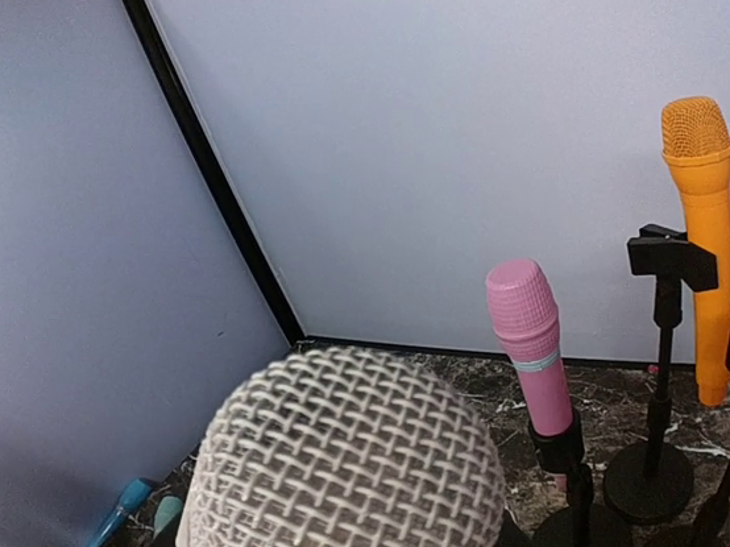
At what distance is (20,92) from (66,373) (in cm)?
47.3

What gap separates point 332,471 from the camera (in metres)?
0.07

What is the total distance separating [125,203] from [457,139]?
563 millimetres

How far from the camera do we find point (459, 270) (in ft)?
2.22

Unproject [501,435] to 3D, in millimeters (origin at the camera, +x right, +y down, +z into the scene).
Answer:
(184, 215, 559)

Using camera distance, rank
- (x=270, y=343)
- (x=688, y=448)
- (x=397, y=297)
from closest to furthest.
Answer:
(x=688, y=448) → (x=397, y=297) → (x=270, y=343)

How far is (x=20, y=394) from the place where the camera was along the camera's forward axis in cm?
54.6

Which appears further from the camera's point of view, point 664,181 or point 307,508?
point 664,181

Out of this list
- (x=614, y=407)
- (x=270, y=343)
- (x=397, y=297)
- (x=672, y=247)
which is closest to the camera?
(x=672, y=247)

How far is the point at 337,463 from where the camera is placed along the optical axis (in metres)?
0.07

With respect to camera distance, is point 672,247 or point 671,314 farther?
point 671,314

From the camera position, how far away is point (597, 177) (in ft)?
1.59

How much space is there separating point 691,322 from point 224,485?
0.64 metres

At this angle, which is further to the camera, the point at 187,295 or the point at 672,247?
the point at 187,295

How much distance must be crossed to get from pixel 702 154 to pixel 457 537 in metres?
0.26

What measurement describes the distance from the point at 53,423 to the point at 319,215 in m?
0.58

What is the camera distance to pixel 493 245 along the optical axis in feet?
2.04

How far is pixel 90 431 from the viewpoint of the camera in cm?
63.6

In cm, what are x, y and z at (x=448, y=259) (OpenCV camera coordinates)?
(12.7, -2.2, 67.6)

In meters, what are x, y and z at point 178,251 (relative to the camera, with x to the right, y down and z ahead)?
(-0.350, -0.043, 0.798)

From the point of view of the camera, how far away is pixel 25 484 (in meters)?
0.53

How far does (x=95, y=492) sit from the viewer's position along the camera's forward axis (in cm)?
62.8

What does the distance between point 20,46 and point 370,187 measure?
0.65 m
